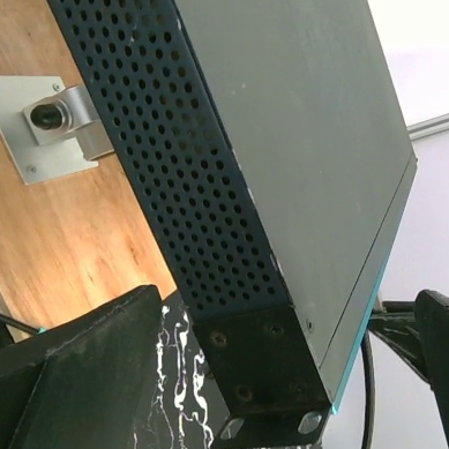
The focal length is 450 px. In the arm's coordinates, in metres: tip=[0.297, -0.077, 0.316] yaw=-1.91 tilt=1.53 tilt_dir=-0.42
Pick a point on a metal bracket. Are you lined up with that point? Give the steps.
Metal bracket: at (49, 122)
Spot straight below the gripper: (266, 302)
Error right in the image ≈ 0.024 m, after correcting for the viewing angle (in raw pixels, the point is left of the landing spot)
Error up in the image ≈ 0.246 m
Image right, in the arm's axes = (cos(yaw), sin(yaw)) = (cos(-1.91), sin(-1.91)) = (-0.333, -0.943)
Image up, in the arm's axes = (-sin(yaw), cos(yaw)) = (0.943, -0.333)
Move = error right · image right + error up · image up = 0.024 · (-0.333, -0.943) + 0.246 · (0.943, -0.333) = (0.224, -0.105) m
Target = tip + move = (0.297, -0.077) + (0.224, -0.105) = (0.521, -0.182) m
Length of the move = √(0.224² + (-0.105)²) = 0.247 m
Lined up (within 0.02 m)? 0.247 ≥ 0.02, so no
